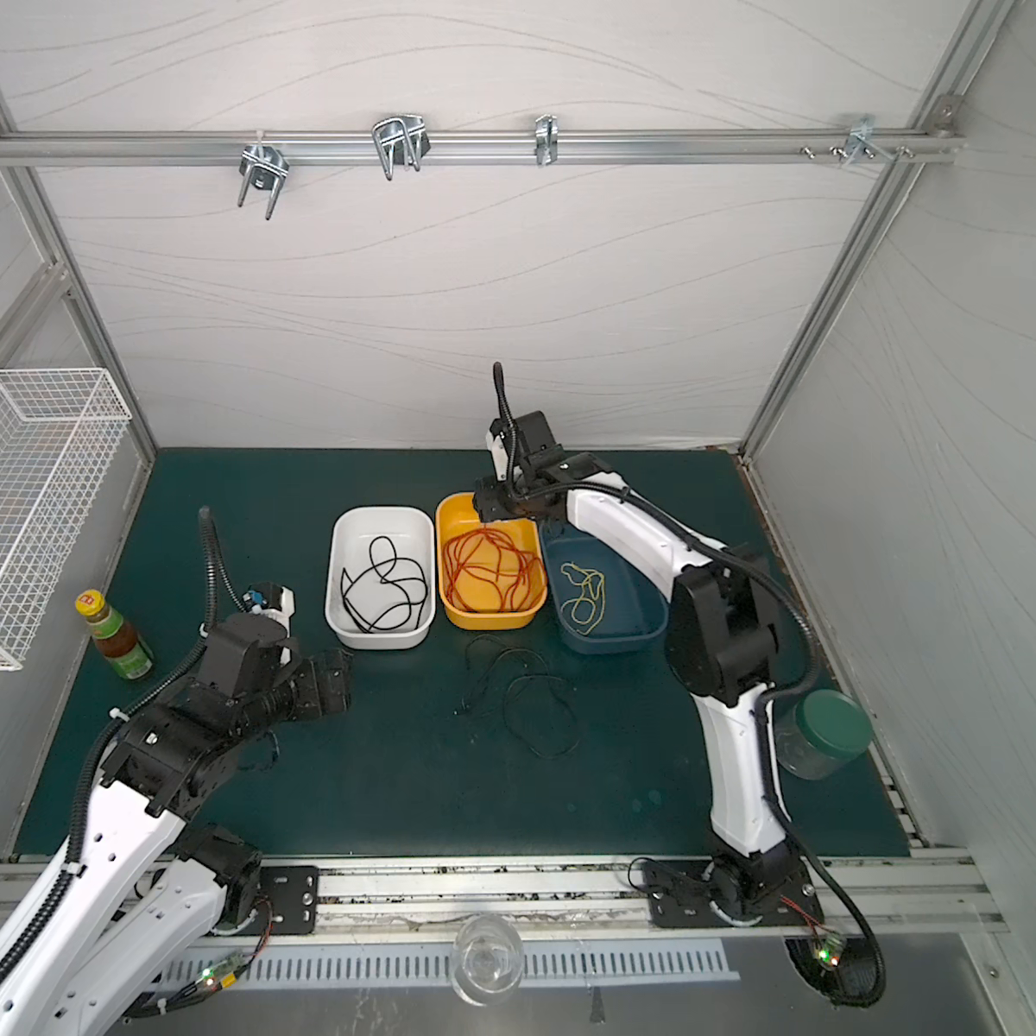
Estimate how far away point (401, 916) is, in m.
0.741
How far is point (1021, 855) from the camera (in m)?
0.717
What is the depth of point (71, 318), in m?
0.998
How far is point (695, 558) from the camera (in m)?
0.592
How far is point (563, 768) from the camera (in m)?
0.856
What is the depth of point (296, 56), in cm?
76.3
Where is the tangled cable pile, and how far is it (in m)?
(515, 681), 0.919 m
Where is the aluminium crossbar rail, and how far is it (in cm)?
(264, 151), 79.0 cm
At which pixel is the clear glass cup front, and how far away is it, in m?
(487, 958), 0.648 m
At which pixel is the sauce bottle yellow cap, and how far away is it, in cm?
(120, 645), 85.3 cm
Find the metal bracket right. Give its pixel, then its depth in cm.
(861, 138), 78.1 cm
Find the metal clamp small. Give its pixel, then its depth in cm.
(546, 142), 80.0 cm
